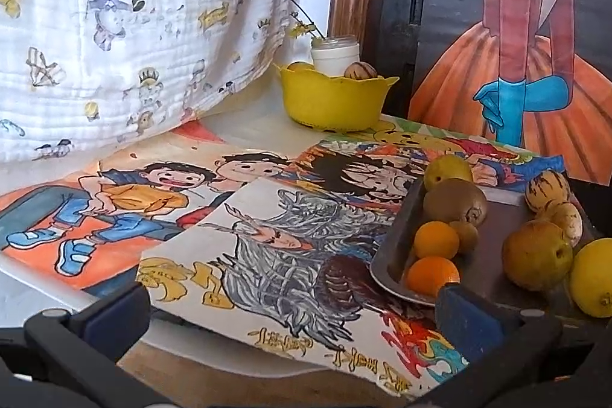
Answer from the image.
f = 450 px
Prompt: Looking at the lemon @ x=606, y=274, would the white jar have to come closer to the camera or go farther from it to end up there?
Response: closer

Prompt: is the lemon down or up from the white jar in the photo? one word answer
Response: down

Prompt: Which is true of the girl poster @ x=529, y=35 compared with the lemon: it is farther from the camera, or it is closer to the camera?
Response: farther

Prompt: The white jar is the target. Which way does the girl poster have to move in the image to reach it, right or left?
Response: left

Prompt: In the picture, would the metal tray @ x=481, y=274 be moved right or left to get to the white jar?
Response: left

Prompt: Looking at this image, is the metal tray @ x=481, y=274 placed to the right or the left of the lemon?
Response: left

Prompt: To get to the yellow bowl @ x=320, y=103, must the metal tray @ x=481, y=274 move right or left in the picture?
Response: left

